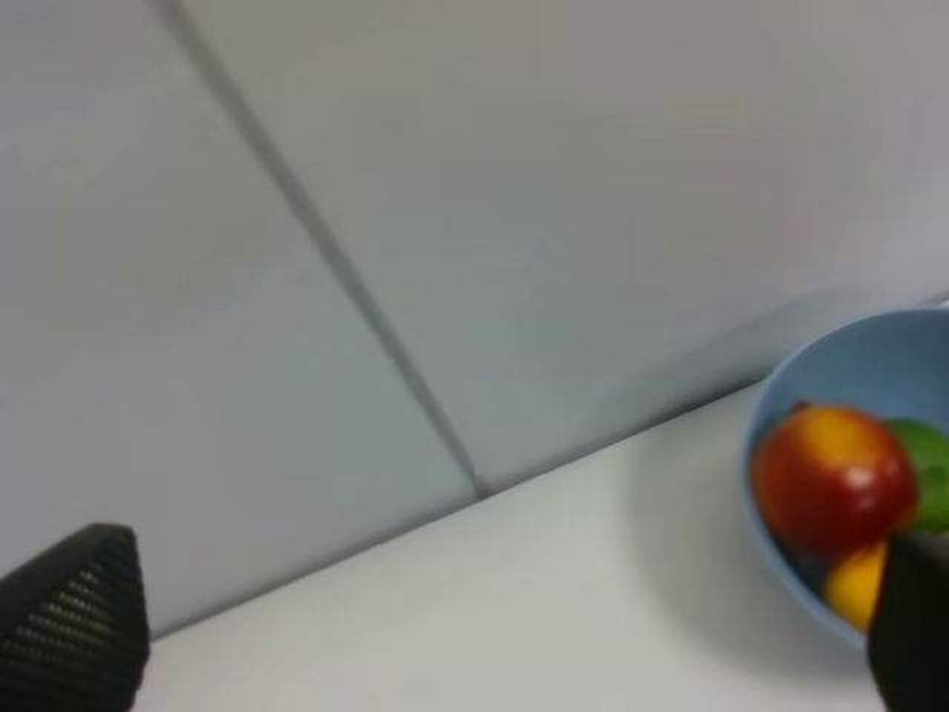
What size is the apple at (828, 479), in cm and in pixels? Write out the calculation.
Actual span ≈ 7.0 cm
Edge pixels: (761, 513), (899, 444)
Apparent span = sqrt((899 - 761)^2 + (513 - 444)^2) = 154 px
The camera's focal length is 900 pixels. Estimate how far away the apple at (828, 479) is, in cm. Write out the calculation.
Distance from the camera = focal length * actual span / apparent span = 900 * 7.0 / 154 = 40.9 cm
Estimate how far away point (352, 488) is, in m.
0.515
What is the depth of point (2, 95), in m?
0.263
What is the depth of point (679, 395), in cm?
56.0
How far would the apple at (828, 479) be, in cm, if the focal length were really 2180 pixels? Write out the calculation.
Distance from the camera = focal length * actual span / apparent span = 2180 * 7.0 / 154 = 99.1 cm
